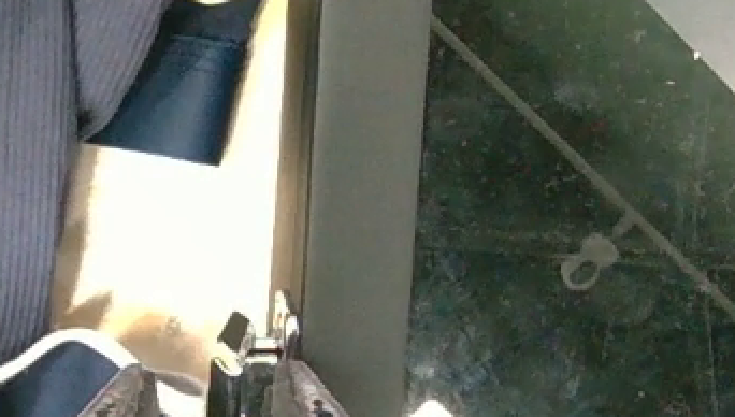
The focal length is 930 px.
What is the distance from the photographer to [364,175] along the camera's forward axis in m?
0.15

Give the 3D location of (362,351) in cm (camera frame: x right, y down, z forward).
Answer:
(-0.1, 2.4, 15.3)

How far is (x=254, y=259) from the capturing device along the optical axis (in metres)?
0.24

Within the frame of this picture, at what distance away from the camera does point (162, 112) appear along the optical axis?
22.7cm

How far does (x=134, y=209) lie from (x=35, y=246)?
34 millimetres

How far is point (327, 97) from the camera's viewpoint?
0.15 metres

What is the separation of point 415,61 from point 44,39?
0.10 m

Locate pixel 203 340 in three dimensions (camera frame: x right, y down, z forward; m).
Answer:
(-0.044, 0.035, 0.242)

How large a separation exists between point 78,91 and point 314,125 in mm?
89

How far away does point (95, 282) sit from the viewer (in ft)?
0.78

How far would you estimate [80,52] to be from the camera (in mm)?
209

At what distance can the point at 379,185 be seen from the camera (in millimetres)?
151

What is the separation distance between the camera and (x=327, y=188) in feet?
0.49
